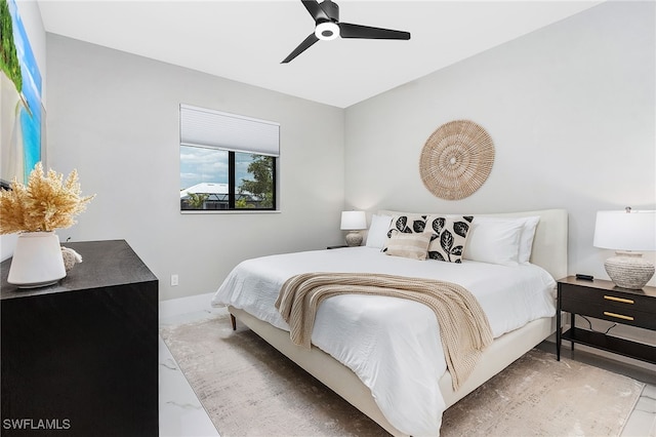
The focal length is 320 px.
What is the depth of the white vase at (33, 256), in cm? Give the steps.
Opposite edges: (8, 273), (66, 273)
True size ≈ 16.8 cm
Size in the image = 66 - 8 = 58 px
Depth = focal length · true size / size in the image = 320 · 16.8 / 58 = 92.7 cm
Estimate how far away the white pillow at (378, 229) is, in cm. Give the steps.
Opposite edges: (382, 214), (374, 248)
True size ≈ 39.2 cm
Size in the image = √((382 - 374)² + (248 - 214)²) = 35 px
Depth = focal length · true size / size in the image = 320 · 39.2 / 35 = 358.4 cm
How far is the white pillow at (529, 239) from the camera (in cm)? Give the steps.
Opposite edges: (531, 216), (525, 263)
True size ≈ 38.7 cm
Size in the image = √((531 - 525)² + (263 - 216)²) = 47 px
Depth = focal length · true size / size in the image = 320 · 38.7 / 47 = 263.5 cm
